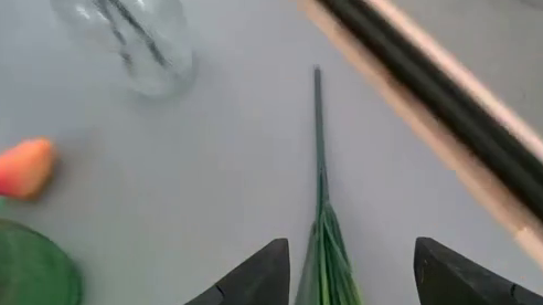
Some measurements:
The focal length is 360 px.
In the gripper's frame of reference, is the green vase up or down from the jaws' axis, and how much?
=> 1.7 inches down.
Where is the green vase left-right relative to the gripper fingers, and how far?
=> 6.0 inches to the left.
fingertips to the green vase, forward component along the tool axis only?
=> Roughly 1.8 inches.
